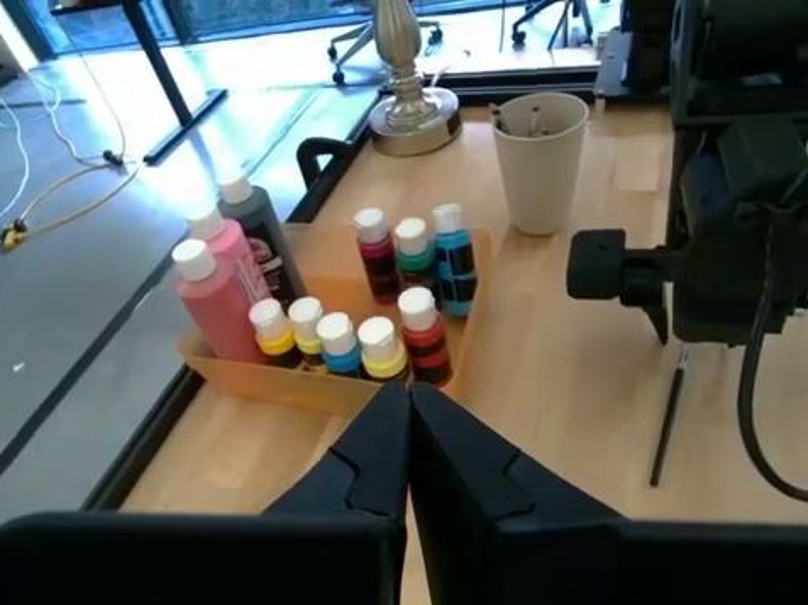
- To keep the white-capped blue bottle at (458,282) from colliding with the pink bottle at (209,287), which sideways direction in the image should it not be moved, left or right?
- Left
- If a divider is placed between the white-capped blue bottle at (458,282) and the pink bottle at (209,287), on which side of it in the image does the pink bottle at (209,287) end up, left or right?
- Left
